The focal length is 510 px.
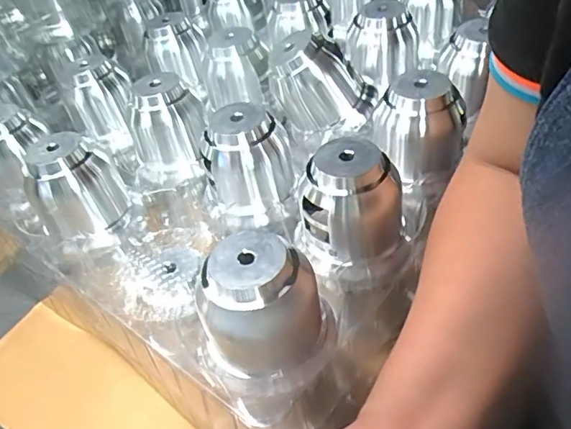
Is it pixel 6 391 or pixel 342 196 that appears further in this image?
pixel 6 391

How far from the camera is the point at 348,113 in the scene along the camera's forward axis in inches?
18.19

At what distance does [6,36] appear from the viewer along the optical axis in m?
0.582

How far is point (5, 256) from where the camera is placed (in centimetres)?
57.6

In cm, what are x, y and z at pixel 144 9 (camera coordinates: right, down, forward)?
(-19.6, -28.5, 70.7)

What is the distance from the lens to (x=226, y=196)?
427 mm

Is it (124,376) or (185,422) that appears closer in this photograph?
(185,422)

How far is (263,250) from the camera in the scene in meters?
0.295

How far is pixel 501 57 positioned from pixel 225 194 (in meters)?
0.238

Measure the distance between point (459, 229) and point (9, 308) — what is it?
45.5cm

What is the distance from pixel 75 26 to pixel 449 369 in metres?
0.601

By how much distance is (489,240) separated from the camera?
291 millimetres

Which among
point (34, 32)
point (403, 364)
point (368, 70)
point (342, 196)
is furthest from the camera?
point (34, 32)

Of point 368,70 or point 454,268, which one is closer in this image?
point 454,268

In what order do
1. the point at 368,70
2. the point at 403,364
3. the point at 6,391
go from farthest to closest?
1. the point at 368,70
2. the point at 6,391
3. the point at 403,364

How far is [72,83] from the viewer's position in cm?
53.8

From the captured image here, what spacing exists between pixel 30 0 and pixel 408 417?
1.979ft

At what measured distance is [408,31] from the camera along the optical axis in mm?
512

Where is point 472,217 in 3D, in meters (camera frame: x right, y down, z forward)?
(0.112, 0.002, 0.304)

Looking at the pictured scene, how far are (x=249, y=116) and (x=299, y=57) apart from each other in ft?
0.251

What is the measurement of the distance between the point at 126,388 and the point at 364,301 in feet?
0.708

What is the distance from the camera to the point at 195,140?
0.491 meters

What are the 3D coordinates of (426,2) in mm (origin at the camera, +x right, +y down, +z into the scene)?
(161, -241, 577)
